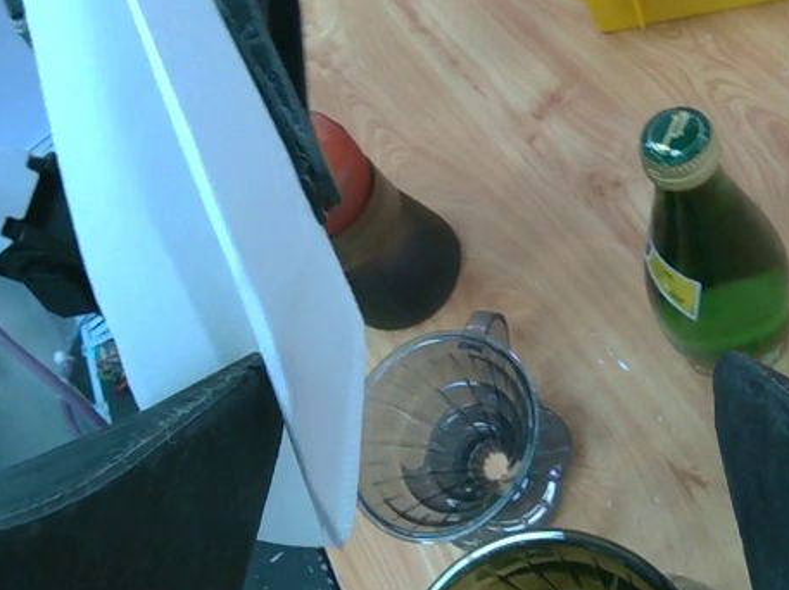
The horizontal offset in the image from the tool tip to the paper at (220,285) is four centimetres left.
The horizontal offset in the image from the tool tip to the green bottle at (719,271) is ten centimetres right.
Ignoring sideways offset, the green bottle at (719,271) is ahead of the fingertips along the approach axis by twelve centimetres.
